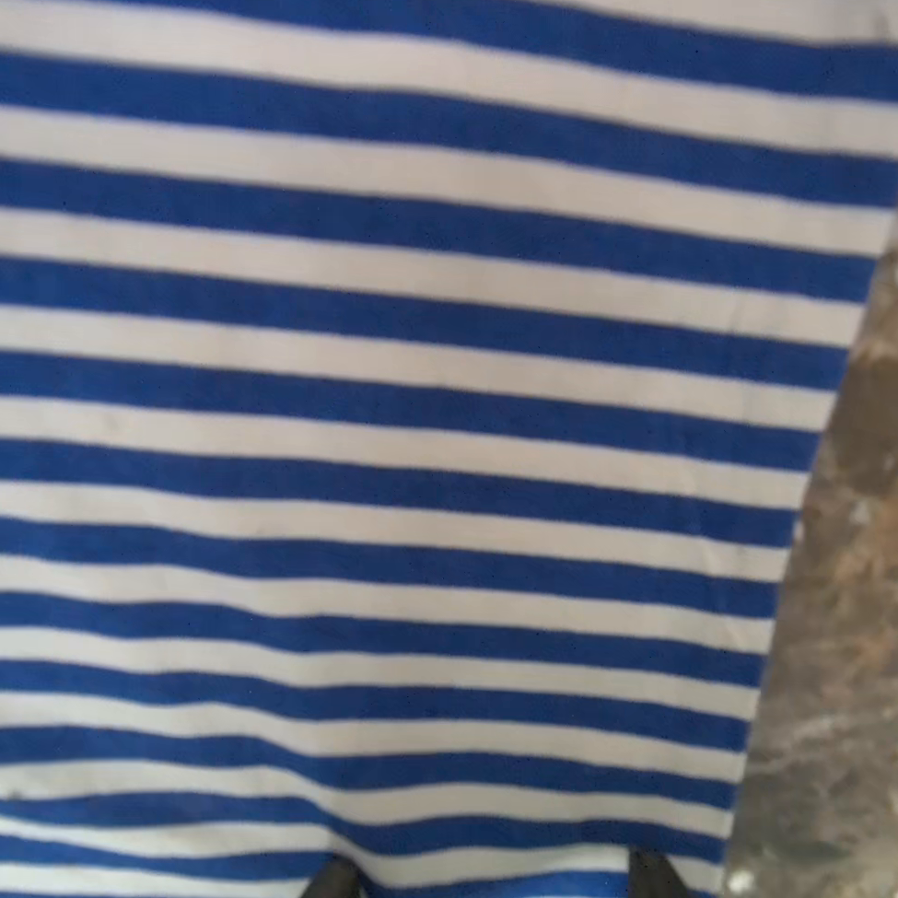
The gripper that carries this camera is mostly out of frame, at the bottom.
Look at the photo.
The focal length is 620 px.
Find the distance between the cloth @ (187, 417) and the camera.
a) 0.041 m
b) 0.073 m
Answer:
b) 0.073 m
Does reaching the cloth @ (187, 417) mean moving the hand left or right?
a) right
b) left
Answer:
b) left
